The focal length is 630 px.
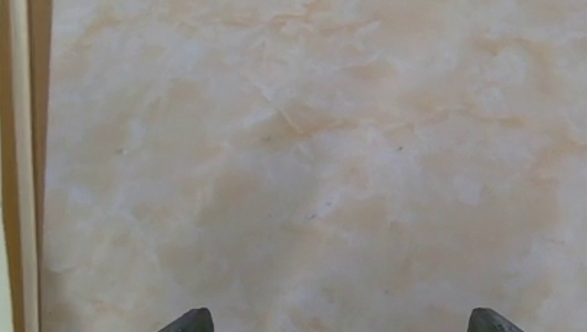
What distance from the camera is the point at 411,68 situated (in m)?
0.41

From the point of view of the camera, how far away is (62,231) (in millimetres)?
420

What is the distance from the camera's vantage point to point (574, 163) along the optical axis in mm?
340

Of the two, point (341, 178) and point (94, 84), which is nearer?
point (341, 178)

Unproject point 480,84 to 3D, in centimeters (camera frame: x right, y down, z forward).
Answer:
(11.6, -5.0, 38.4)

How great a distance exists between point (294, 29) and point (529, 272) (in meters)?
0.23

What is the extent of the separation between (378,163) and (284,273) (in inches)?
3.41

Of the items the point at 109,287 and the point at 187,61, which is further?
the point at 187,61

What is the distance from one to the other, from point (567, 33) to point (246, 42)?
215 millimetres

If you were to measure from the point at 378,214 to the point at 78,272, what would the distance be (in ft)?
0.63

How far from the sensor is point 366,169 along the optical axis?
0.38 m

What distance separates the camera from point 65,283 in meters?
0.40

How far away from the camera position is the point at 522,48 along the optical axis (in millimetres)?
388

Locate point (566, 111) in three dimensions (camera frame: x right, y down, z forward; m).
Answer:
(0.160, -0.032, 0.357)

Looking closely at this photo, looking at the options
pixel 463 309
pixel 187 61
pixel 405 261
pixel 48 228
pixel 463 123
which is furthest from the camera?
pixel 187 61

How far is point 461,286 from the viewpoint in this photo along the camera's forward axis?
324 millimetres

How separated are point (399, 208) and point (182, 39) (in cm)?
21.6

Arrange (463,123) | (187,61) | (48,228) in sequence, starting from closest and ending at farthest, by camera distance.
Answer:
(463,123) → (48,228) → (187,61)

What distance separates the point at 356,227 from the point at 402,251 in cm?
3.2

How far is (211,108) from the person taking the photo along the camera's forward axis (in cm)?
43.6

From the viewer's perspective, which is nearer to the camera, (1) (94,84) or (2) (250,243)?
(2) (250,243)

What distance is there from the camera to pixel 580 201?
328 mm

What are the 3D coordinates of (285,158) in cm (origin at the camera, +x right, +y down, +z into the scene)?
(-0.4, -0.4, 39.8)
